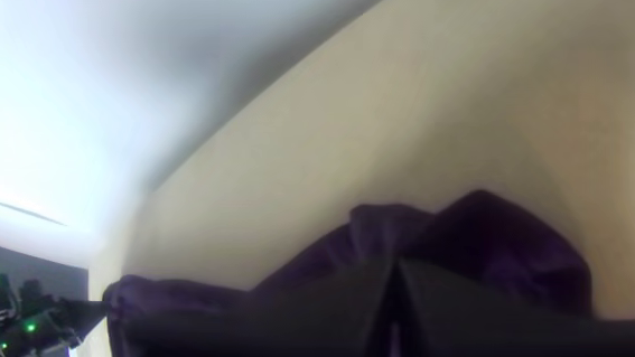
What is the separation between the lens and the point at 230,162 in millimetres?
356

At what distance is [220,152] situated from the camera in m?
0.377

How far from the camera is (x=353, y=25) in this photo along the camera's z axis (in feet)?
0.933

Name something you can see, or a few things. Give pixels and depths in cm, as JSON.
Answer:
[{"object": "t-shirt", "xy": [523, 254], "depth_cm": 13.5}]

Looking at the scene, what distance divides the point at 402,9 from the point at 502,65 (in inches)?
3.85

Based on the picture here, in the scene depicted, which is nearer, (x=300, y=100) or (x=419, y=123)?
(x=419, y=123)

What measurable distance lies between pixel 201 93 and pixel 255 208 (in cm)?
39.3

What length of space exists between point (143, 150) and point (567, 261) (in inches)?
31.48

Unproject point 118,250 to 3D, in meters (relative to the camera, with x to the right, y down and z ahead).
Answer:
(-0.337, 0.118, 0.573)

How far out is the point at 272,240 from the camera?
0.928 ft

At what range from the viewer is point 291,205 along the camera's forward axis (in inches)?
10.87

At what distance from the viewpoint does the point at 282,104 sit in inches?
12.60

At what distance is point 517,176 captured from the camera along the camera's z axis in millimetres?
165

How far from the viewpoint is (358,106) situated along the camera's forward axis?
0.254 meters

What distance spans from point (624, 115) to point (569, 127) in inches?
1.11

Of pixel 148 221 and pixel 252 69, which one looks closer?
pixel 148 221

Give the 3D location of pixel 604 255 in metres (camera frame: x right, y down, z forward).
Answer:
(0.117, 0.035, 0.126)

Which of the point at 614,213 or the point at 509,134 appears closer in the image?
the point at 614,213
